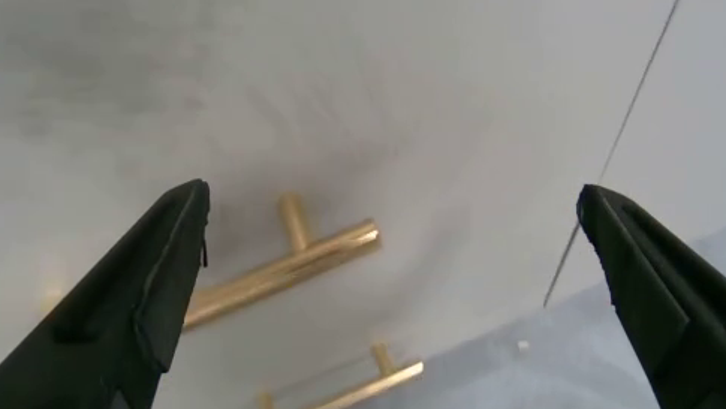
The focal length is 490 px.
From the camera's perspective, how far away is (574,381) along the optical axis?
1.680 ft

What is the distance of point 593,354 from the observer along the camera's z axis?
52.2 centimetres

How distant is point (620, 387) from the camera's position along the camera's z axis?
50.1 cm

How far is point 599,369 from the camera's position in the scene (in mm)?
513
